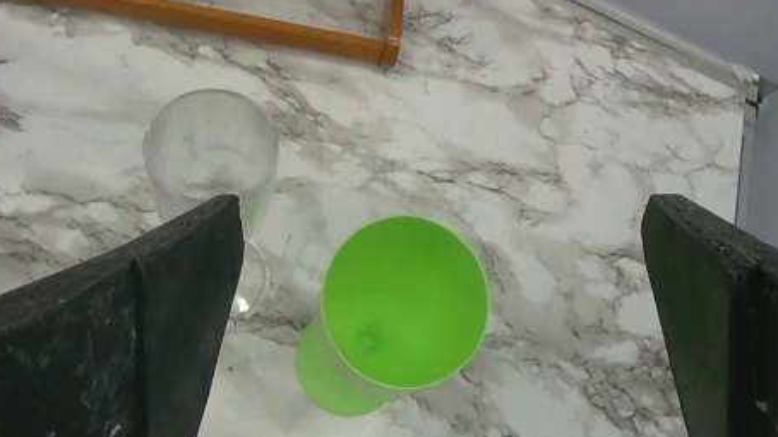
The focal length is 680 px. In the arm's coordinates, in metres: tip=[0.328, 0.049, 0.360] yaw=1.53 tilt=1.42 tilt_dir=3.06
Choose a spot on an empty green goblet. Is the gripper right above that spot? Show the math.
Empty green goblet: pixel (406, 300)
Spot straight below the gripper: (300, 415)
Error right in the image ≈ 0.046 m
Error up in the image ≈ 0.051 m
Image right, in the arm's axes = (cos(yaw), sin(yaw)) = (cos(1.53), sin(1.53)) = (0.041, 0.999)
Image up, in the arm's axes = (-sin(yaw), cos(yaw)) = (-0.999, 0.041)
Move = error right * image right + error up * image up = 0.046 * (0.041, 0.999) + 0.051 * (-0.999, 0.041) = (-0.049, 0.048) m
Target = tip + move = (0.328, 0.049) + (-0.049, 0.048) = (0.279, 0.097) m
Distance to move = sqrt((-0.049)^2 + 0.048^2) = 0.069 m
Lined up (within 0.02 m)? 0.069 >= 0.02, so no
